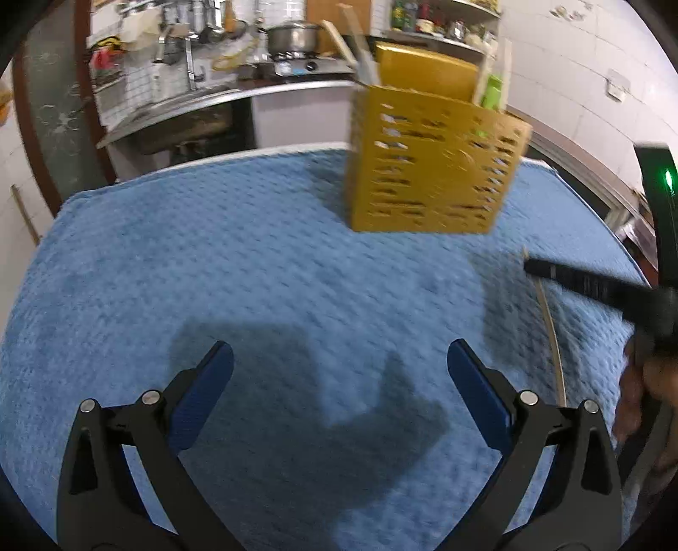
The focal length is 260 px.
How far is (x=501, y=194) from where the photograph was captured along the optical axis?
0.208 meters

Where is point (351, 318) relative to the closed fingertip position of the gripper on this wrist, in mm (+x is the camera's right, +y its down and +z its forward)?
(9, -2, 44)

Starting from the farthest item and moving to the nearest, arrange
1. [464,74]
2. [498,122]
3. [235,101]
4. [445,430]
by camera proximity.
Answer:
[235,101], [464,74], [498,122], [445,430]

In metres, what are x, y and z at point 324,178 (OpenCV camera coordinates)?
(-0.016, -0.107, 0.293)

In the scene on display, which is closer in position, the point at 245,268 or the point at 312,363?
the point at 312,363

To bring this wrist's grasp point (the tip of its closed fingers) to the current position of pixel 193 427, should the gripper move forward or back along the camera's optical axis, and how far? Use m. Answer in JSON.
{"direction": "back", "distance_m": 0.063}

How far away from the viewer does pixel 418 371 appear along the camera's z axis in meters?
0.151

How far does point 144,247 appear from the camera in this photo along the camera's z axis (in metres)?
0.210

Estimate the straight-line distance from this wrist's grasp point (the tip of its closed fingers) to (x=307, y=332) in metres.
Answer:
0.042

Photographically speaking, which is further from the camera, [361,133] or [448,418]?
[361,133]

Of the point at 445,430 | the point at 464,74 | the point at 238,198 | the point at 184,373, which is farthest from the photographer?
the point at 238,198

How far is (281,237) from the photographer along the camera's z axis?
225mm

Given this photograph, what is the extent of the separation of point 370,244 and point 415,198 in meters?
0.056

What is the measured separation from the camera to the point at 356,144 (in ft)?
0.632

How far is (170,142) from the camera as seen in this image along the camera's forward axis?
2.531 ft

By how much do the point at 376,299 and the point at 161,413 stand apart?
154 millimetres

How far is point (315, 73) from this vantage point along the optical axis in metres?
0.840

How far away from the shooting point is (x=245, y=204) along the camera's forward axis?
0.256 metres

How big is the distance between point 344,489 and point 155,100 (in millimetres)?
1557

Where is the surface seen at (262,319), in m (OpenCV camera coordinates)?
(-0.051, 0.033, 0.170)

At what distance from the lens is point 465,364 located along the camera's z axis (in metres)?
0.094

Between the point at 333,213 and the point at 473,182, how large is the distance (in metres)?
0.134

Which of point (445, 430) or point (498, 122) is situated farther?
point (498, 122)

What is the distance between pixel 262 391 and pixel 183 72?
4.863 feet

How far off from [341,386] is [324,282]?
0.259 feet

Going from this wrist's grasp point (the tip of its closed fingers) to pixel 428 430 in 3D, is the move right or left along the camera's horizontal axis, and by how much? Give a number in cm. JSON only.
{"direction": "right", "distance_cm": 5.3}

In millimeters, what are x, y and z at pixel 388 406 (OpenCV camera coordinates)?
(29, 79, 136)
